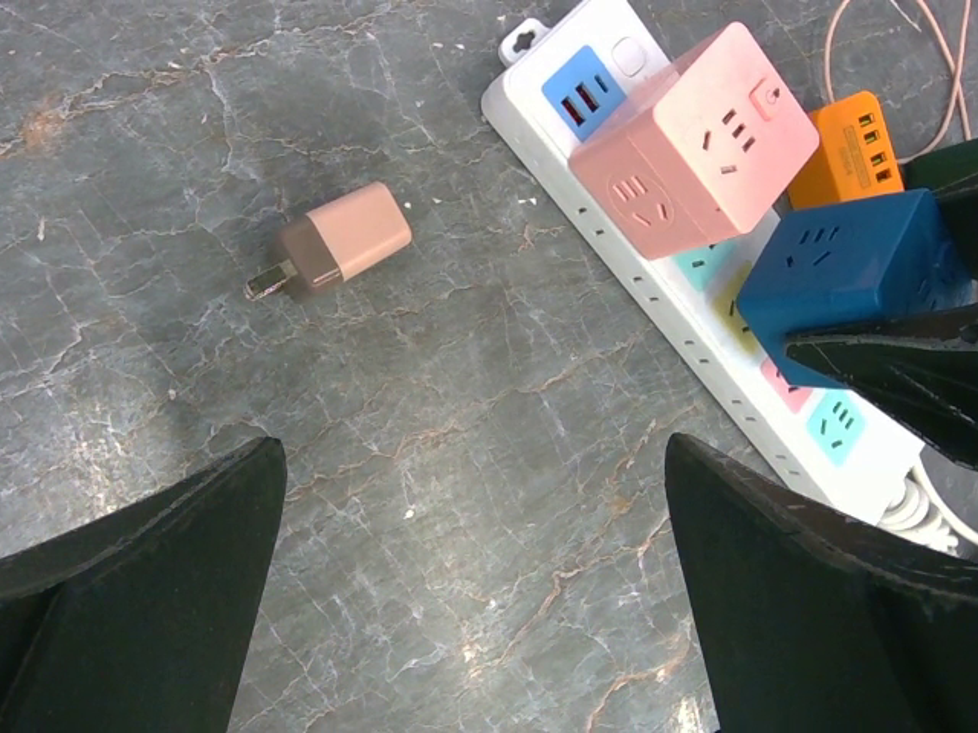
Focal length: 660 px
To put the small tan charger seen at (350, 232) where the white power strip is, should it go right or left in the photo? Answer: right
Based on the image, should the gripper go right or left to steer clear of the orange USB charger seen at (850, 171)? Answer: left
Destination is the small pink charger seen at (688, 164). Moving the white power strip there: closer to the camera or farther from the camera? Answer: closer
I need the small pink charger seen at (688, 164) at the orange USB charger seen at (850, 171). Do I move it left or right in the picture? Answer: right
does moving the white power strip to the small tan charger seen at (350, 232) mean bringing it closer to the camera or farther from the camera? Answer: closer
